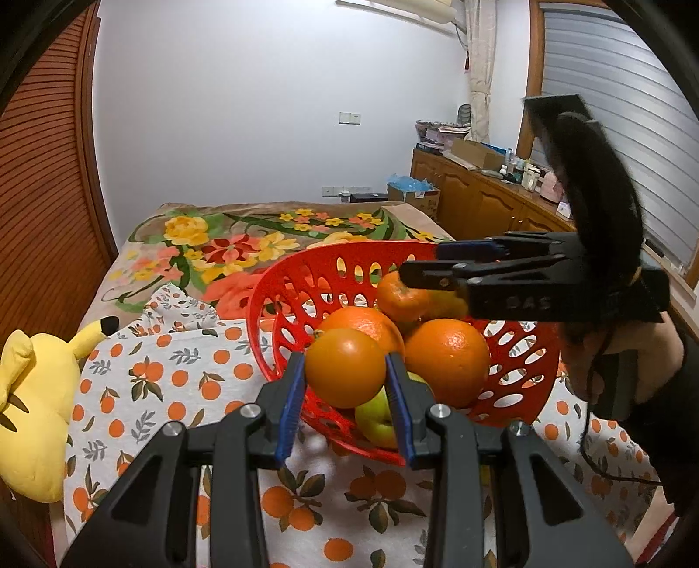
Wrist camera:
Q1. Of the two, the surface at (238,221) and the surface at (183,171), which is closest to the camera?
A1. The surface at (238,221)

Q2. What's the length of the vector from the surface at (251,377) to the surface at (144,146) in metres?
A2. Approximately 2.05 m

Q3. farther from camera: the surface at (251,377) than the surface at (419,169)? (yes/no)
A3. No

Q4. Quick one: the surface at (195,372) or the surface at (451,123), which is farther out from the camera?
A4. The surface at (451,123)

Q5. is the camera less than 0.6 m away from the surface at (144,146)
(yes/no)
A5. No

